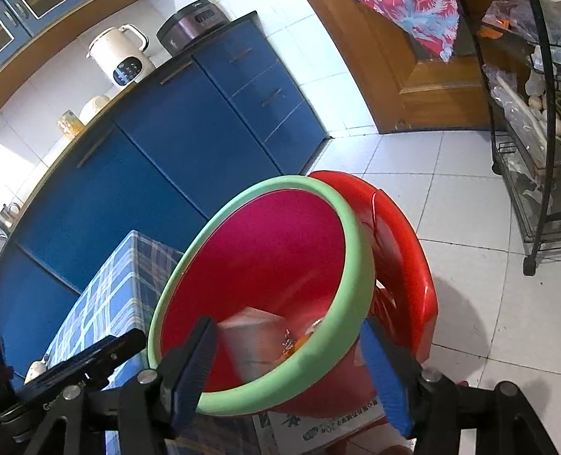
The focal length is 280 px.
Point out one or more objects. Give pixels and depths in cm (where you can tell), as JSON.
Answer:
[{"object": "pale box", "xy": [254, 344]}, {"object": "red plastic stool", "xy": [401, 258], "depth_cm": 23.7}, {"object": "cardboard box", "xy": [320, 430], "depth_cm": 32.2}, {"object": "black wire rack", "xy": [556, 140]}]

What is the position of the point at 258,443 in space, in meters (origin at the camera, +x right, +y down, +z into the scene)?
(-0.038, 0.334, 0.336)

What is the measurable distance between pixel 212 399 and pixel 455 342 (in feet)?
1.980

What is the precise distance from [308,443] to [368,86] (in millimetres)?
1202

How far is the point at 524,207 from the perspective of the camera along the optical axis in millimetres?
516

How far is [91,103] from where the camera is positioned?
2.729 ft

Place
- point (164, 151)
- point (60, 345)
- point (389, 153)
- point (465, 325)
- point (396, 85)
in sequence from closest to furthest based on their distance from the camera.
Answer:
point (60, 345) < point (465, 325) < point (164, 151) < point (396, 85) < point (389, 153)

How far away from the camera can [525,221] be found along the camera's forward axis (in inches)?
18.85

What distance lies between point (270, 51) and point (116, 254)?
1091 millimetres

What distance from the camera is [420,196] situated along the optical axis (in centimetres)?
86.6

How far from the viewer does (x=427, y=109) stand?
959 millimetres

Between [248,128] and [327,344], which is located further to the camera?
[248,128]

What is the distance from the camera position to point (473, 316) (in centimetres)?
53.3

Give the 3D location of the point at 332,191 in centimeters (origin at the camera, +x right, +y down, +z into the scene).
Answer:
(4.6, -3.2, 24.3)

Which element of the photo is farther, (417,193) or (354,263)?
(417,193)

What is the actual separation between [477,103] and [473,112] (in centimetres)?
5.0

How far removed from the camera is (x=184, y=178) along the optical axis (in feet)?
2.967

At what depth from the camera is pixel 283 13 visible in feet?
3.033
